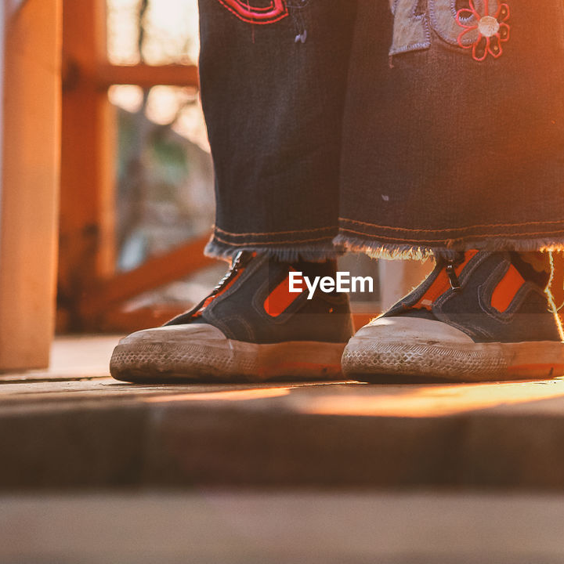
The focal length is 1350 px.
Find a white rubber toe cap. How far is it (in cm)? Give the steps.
Position in the image: (412, 331)
Opposite edges: (360, 328), (470, 338)
Size in pixels = √((470 - 360)² + (338 - 328)²) = 110 px
Actual size ≈ 7.8 cm
Distance from the camera = focal length × actual size / size in pixels = 1350 × 7.8 / 110 = 95.7 cm
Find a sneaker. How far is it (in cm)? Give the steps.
Position in the image: (246, 330)
Opposite edges: (110, 363), (348, 308)
Size in pixels = √((348 - 110)² + (363 - 308)²) = 244 px
Actual size ≈ 18.5 cm
Distance from the camera = focal length × actual size / size in pixels = 1350 × 18.5 / 244 = 102.4 cm
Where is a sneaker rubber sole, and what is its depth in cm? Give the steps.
Position in the image: (218, 359)
Opposite edges: (113, 354), (338, 360)
Size in pixels = √((338 - 113)² + (360 - 354)²) = 225 px
Actual size ≈ 16.3 cm
Distance from the camera = focal length × actual size / size in pixels = 1350 × 16.3 / 225 = 97.8 cm
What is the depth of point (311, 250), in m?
1.037
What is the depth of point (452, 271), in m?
0.993
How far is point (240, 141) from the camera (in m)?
1.044
